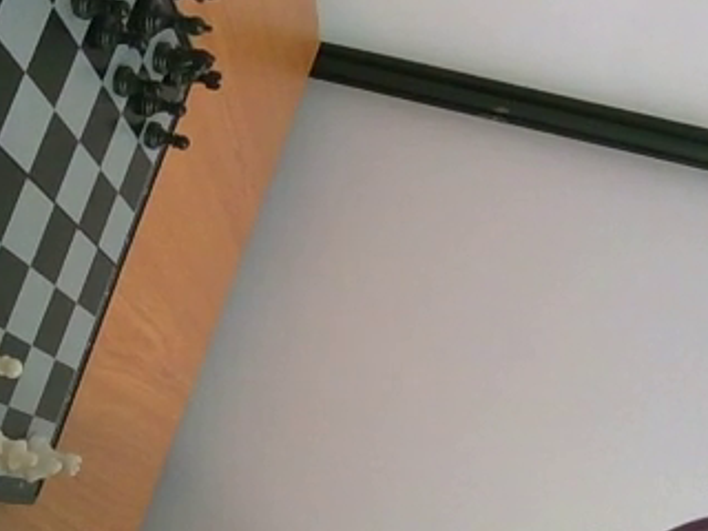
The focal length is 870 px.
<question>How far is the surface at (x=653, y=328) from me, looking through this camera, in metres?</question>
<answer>0.850m</answer>
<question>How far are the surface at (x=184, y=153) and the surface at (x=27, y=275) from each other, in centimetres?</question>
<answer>22.9cm</answer>
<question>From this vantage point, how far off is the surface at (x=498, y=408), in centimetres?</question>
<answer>82.2cm</answer>
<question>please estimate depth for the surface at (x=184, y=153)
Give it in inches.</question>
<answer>23.5in</answer>
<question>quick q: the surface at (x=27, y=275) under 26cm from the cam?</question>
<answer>no</answer>
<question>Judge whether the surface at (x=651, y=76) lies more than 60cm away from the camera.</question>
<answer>yes</answer>
